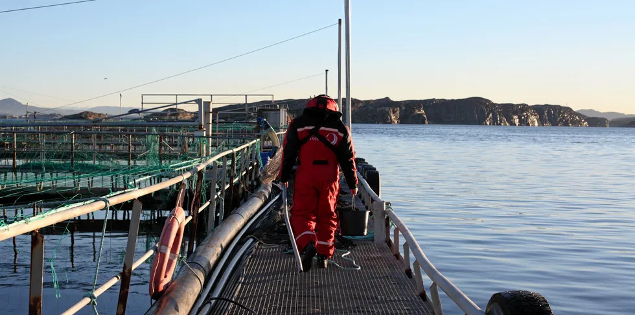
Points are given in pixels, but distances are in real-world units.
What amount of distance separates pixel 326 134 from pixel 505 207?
683 inches

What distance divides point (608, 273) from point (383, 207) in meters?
6.38

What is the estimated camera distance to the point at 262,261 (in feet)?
25.4

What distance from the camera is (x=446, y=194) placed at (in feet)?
89.5

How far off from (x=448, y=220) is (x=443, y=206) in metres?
3.59

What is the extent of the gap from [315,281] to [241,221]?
9.97 ft

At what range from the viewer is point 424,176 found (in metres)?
36.8

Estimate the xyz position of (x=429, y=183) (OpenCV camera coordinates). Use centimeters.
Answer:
(528, 120, 3259)

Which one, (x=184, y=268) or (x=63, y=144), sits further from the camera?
(x=63, y=144)

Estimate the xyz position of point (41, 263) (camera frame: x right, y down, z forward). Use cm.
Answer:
(-133, 51, 335)

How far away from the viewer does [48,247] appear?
13656mm

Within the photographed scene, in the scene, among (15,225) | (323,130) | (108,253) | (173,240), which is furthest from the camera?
(108,253)

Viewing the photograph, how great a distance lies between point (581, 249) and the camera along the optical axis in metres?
15.2

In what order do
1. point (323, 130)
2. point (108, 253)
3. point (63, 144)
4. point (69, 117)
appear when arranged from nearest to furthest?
1. point (323, 130)
2. point (108, 253)
3. point (63, 144)
4. point (69, 117)

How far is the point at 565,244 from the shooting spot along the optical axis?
15914 millimetres

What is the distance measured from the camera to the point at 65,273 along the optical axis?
10.8m

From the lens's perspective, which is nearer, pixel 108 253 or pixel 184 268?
pixel 184 268

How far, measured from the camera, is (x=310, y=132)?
7.26 meters

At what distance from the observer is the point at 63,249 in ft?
43.6

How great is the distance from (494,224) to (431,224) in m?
1.73

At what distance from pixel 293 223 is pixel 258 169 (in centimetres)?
1062

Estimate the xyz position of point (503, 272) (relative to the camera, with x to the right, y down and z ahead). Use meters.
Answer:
(3.36, 2.08, 12.56)

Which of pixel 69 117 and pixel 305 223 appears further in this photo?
pixel 69 117
